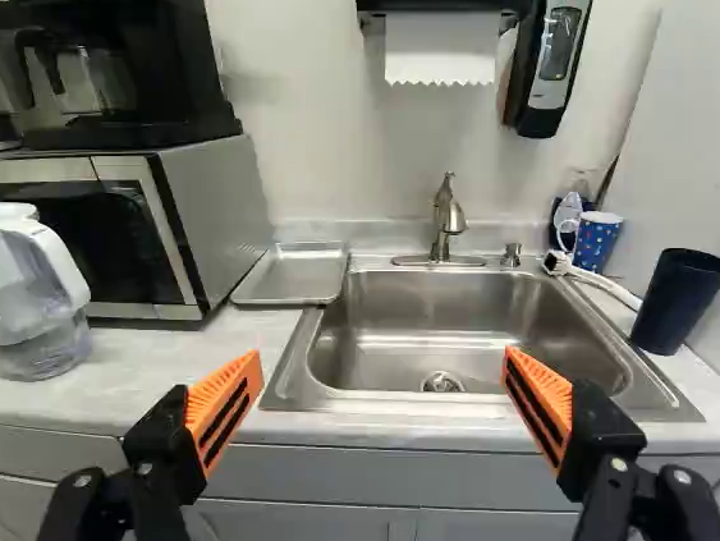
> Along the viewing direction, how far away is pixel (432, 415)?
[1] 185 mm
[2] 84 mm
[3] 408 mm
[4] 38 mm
[3] 408 mm
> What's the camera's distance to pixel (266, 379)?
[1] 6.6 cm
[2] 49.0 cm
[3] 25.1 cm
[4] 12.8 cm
[2] 49.0 cm
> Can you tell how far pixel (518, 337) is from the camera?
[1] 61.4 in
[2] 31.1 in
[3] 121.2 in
[2] 31.1 in
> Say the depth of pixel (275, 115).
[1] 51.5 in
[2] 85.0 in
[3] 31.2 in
[3] 31.2 in
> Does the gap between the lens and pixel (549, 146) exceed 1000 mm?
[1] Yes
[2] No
[2] No
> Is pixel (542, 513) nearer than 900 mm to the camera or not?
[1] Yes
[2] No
[1] Yes
